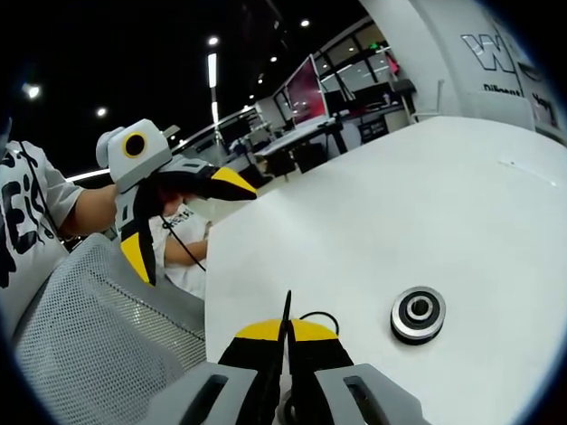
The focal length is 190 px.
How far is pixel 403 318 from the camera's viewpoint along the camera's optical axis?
0.094 metres

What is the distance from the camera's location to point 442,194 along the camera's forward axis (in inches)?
7.99

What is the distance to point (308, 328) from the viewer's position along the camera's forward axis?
0.281ft

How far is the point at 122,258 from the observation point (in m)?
0.181

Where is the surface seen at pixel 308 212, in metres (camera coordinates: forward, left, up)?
(0.323, -0.043, -0.001)

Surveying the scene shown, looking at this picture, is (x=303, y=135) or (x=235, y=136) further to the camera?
(x=235, y=136)

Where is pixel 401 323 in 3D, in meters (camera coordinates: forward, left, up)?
(0.092, -0.078, -0.071)

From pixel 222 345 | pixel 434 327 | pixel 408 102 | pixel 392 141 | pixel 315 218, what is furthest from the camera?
pixel 408 102

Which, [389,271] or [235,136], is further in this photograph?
[235,136]

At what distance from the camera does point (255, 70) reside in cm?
311.1

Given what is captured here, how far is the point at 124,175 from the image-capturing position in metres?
0.151

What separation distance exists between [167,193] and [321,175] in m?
0.362

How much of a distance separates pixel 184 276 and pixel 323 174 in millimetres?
626

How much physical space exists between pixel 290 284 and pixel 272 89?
5339 mm

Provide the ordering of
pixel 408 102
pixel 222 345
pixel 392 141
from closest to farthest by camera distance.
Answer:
pixel 222 345
pixel 392 141
pixel 408 102

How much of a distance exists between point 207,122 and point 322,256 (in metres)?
5.264

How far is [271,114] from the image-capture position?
15.630ft

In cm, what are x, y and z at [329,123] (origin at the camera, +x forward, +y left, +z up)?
(53.5, -14.1, 27.7)

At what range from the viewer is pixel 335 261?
0.653 ft

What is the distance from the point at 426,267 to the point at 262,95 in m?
5.455

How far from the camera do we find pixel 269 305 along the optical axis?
18.1 centimetres

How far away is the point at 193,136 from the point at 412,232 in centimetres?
524.5

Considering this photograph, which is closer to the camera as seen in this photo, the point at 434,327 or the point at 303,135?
the point at 434,327
